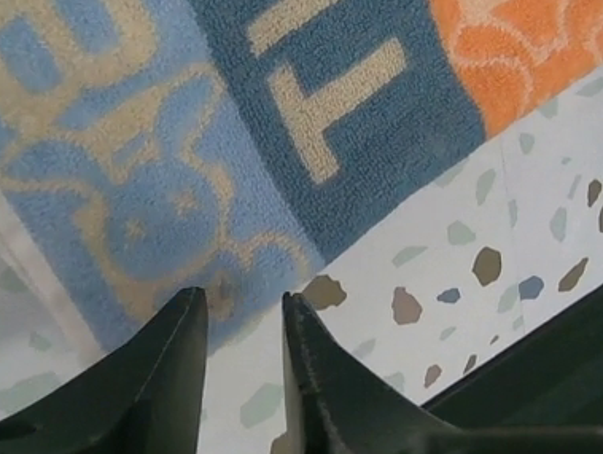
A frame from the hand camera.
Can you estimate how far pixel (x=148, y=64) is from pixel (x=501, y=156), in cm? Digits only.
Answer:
14.7
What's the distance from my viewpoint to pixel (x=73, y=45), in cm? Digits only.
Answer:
13.2
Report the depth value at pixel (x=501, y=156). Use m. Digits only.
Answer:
0.237
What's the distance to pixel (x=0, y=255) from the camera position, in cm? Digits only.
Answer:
16.4
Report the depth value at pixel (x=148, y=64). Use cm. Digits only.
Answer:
14.2
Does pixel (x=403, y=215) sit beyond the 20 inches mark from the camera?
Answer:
Nope.
